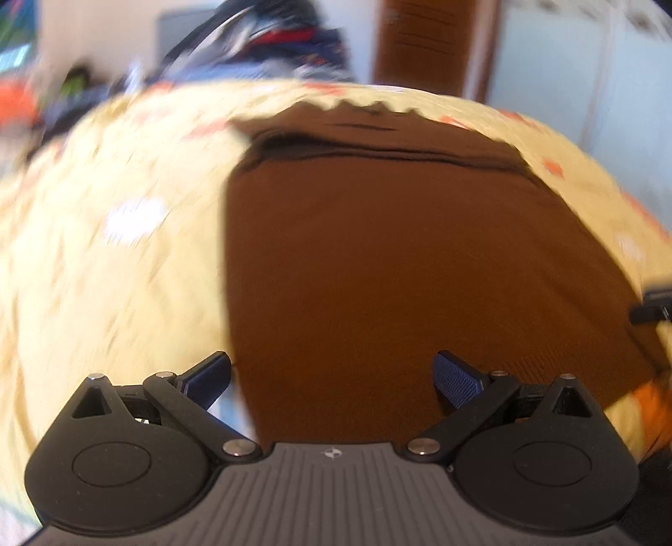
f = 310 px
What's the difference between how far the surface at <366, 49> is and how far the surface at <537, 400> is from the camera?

around 193.4 centimeters

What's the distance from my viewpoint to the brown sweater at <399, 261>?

around 20.5 centimeters

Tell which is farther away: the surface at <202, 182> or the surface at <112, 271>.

the surface at <202, 182>

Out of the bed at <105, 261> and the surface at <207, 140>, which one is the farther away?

the surface at <207, 140>

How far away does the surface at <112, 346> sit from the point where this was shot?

around 13.8 centimeters

